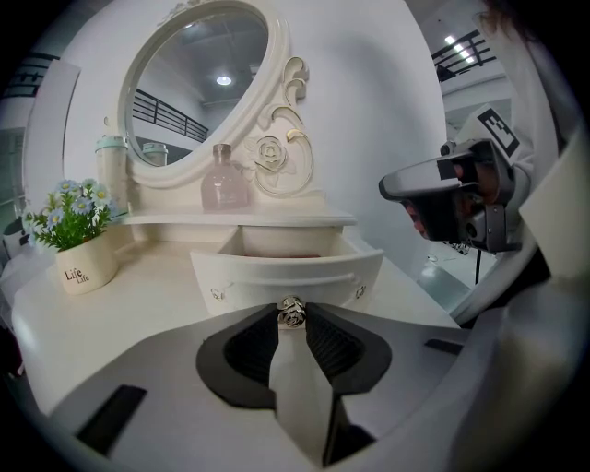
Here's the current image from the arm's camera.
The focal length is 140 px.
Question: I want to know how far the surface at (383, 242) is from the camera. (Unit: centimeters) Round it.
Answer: 39 centimeters.

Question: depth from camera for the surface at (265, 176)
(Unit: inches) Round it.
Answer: 10 inches.

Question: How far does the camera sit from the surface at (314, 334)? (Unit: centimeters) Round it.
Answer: 9 centimeters.

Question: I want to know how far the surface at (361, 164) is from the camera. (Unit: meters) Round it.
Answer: 0.30 meters.

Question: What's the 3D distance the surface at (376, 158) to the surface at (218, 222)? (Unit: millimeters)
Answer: 380 millimeters.

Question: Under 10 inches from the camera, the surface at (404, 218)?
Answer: No.

